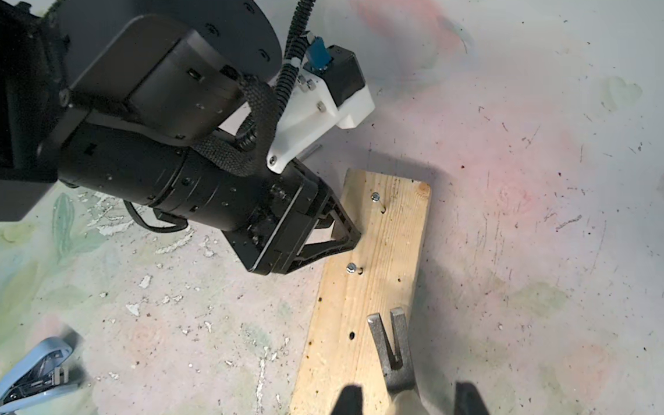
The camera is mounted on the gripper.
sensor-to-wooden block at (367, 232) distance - 0.345 m.
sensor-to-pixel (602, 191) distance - 0.342 m.
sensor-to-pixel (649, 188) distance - 0.332 m.
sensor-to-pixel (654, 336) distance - 0.308 m.
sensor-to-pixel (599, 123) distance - 0.355 m.
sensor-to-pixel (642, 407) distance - 0.300 m.
